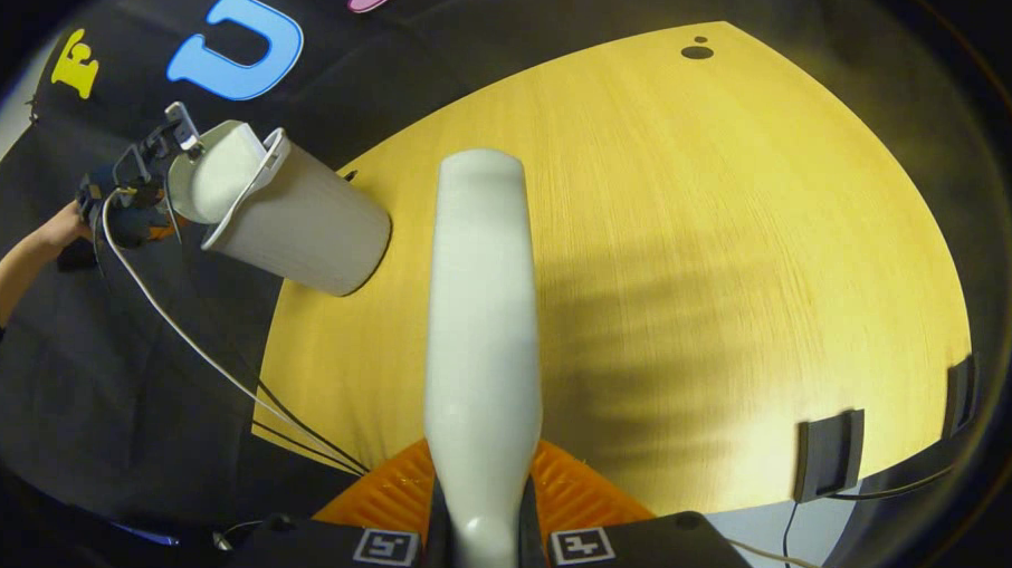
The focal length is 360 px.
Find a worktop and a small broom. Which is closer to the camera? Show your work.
Worktop: at (647, 256), depth ~ 29.8 cm
Small broom: at (479, 334), depth ~ 10.9 cm
Comparison: 10.9 < 29.8
Closer to the camera: small broom
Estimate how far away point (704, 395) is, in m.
0.227
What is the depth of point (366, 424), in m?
0.433
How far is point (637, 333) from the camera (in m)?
0.281
